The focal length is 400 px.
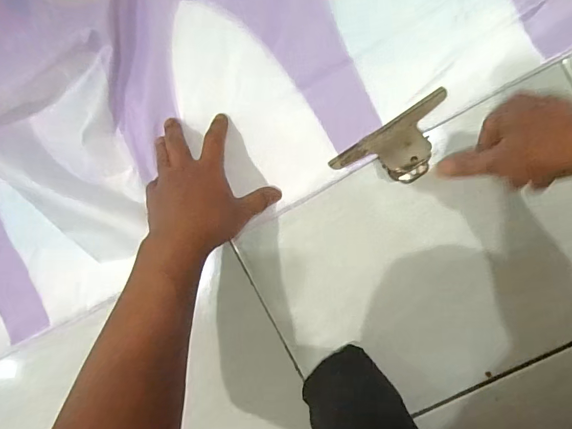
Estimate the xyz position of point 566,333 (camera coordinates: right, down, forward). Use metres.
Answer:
(0.305, 0.130, 0.417)

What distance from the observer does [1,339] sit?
47.9cm

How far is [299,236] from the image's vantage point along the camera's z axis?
0.438 metres

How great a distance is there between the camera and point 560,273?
41.2 cm

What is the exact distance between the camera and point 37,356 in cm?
48.2

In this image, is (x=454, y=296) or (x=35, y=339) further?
(x=35, y=339)

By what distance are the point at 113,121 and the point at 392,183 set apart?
311 millimetres

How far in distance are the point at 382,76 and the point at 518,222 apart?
0.698 feet

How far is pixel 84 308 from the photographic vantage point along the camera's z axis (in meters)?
0.454

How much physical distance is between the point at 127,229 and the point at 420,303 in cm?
33.7

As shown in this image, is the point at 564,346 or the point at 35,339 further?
the point at 35,339

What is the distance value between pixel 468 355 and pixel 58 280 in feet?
1.542

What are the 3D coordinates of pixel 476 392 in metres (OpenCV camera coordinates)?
(0.215, 0.201, 0.434)

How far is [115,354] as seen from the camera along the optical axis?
0.947ft

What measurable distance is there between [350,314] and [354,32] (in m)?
0.301

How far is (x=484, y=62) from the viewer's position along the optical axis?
1.322 ft

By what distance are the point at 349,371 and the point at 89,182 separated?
0.354 metres

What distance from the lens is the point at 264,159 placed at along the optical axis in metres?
0.438

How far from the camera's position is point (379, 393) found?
1.412ft

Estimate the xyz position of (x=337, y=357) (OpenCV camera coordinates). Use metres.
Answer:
(0.058, 0.161, 0.441)
